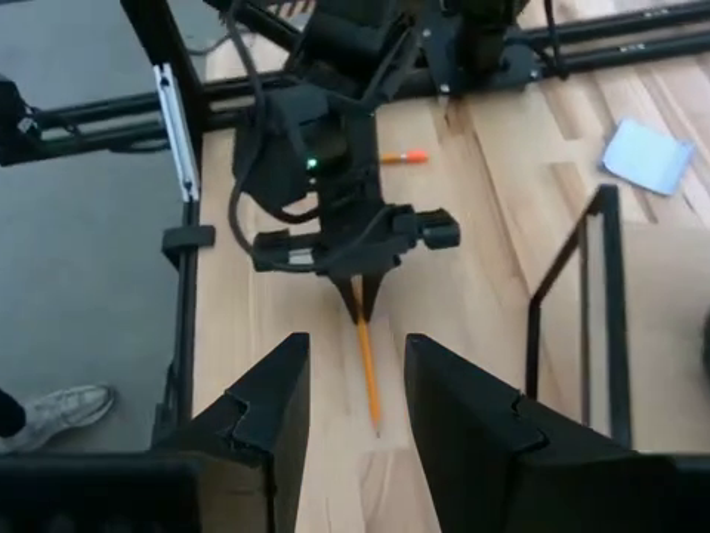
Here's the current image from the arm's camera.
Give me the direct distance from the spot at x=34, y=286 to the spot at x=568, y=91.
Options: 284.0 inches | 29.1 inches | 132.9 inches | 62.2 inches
62.2 inches
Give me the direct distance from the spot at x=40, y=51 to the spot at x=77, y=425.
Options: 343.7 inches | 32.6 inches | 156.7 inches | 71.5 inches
71.5 inches
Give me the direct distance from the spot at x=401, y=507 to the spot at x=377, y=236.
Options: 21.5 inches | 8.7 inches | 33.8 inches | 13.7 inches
8.7 inches
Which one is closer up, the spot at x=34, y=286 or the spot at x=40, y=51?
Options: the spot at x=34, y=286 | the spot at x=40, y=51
the spot at x=34, y=286
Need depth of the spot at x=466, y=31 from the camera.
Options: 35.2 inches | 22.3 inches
22.3 inches
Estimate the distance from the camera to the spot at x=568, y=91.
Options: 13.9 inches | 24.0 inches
24.0 inches
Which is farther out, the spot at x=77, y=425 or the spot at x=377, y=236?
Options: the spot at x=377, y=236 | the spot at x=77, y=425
the spot at x=77, y=425
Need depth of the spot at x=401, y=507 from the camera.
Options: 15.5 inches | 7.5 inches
15.5 inches
